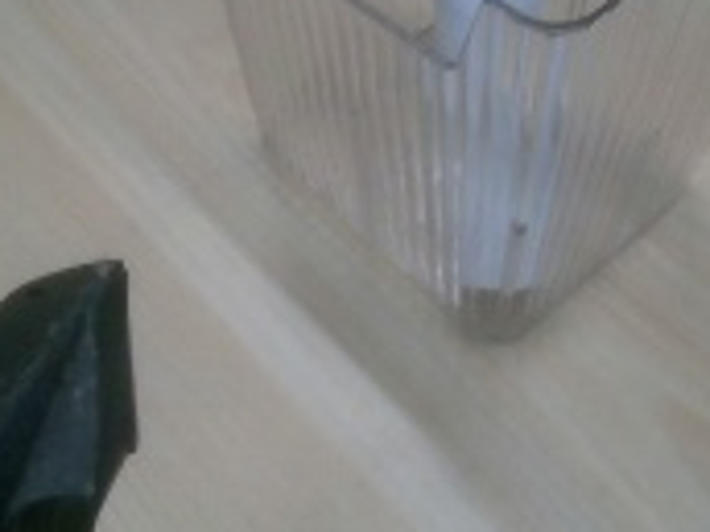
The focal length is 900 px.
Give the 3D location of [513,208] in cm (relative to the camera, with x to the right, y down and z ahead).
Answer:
(3.1, -1.1, 17.4)

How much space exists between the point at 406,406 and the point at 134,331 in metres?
0.073

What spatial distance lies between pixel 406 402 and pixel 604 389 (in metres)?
0.048

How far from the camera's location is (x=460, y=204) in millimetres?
187

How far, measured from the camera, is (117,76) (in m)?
0.284

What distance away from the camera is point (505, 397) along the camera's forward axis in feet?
0.708

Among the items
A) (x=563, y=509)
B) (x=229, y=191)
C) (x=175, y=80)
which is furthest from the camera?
(x=175, y=80)

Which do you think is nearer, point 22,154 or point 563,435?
point 563,435

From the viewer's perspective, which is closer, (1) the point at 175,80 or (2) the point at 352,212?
(2) the point at 352,212

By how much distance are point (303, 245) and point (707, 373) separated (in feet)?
0.353

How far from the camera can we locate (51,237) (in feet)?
0.817

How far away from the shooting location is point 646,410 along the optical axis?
0.696 feet

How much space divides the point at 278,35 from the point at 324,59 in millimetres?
17

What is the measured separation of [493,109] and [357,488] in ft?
0.313

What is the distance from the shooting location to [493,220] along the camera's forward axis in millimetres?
182

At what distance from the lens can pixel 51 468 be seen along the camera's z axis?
0.254ft

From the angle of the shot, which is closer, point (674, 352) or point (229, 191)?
point (674, 352)

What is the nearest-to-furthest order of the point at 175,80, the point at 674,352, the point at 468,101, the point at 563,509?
the point at 468,101, the point at 563,509, the point at 674,352, the point at 175,80

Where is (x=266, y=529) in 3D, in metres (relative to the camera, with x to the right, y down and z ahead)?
(-0.020, 0.059, 0.200)

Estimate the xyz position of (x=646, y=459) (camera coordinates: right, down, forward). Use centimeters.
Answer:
(6.7, 4.4, 20.5)

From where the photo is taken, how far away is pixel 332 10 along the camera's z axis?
0.177 meters

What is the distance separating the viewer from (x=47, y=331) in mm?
80

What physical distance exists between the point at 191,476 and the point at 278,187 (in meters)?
0.086
